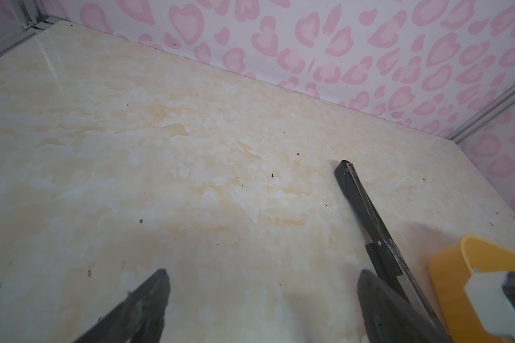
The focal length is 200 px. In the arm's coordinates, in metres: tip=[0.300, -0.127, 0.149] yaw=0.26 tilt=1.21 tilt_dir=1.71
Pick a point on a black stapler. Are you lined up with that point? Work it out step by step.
Black stapler: pixel (368, 220)
Where the gripper would land, going straight down: (213, 319)
Error right in the image ≈ 0.217 m
Error up in the image ≈ 0.120 m
Image right, in the arm's axes = (cos(yaw), sin(yaw)) = (cos(0.26), sin(0.26)) = (0.966, 0.257)
Image up, in the arm's axes = (-sin(yaw), cos(yaw)) = (-0.257, 0.966)
Move = error right × image right + error up × image up = 0.217 × (0.966, 0.257) + 0.120 × (-0.257, 0.966) = (0.179, 0.172) m
Goal = tip + move = (0.300, -0.127) + (0.179, 0.172) = (0.479, 0.045) m
Distance to move = √(0.179² + 0.172²) = 0.248 m
Lined up (within 0.02 m)? 0.248 ≥ 0.02, so no
